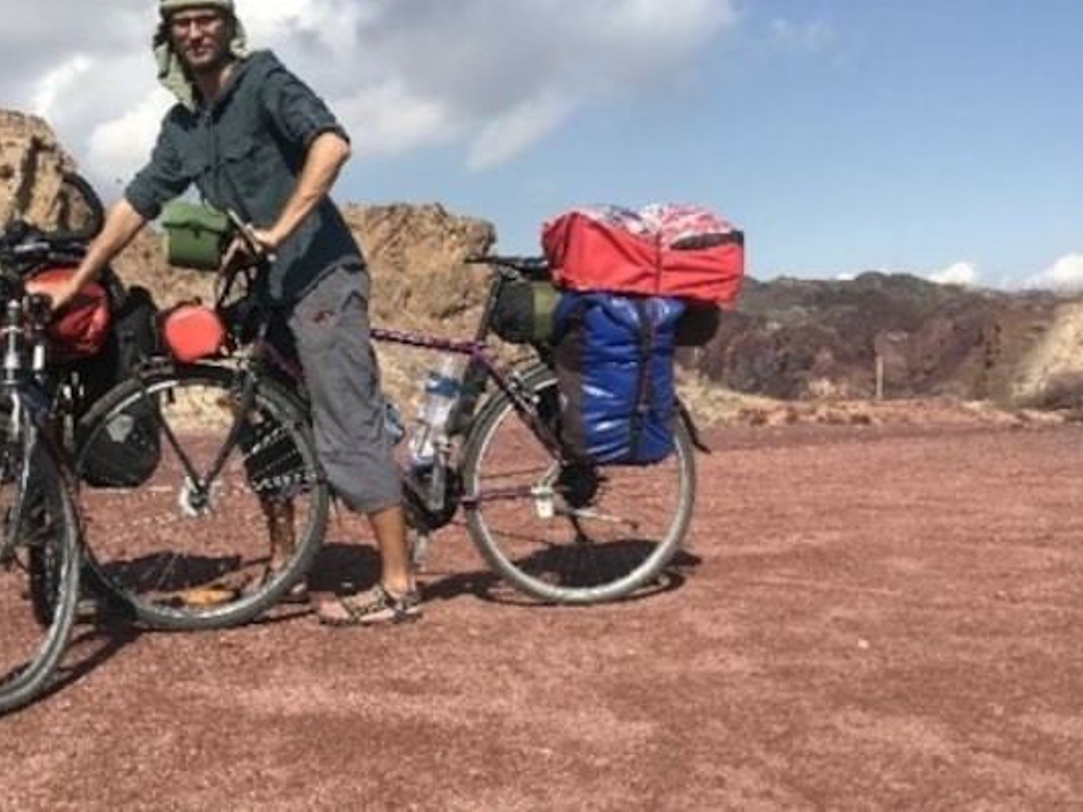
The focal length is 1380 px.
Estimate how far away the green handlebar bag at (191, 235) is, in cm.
455.9
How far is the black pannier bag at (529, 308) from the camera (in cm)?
524.2
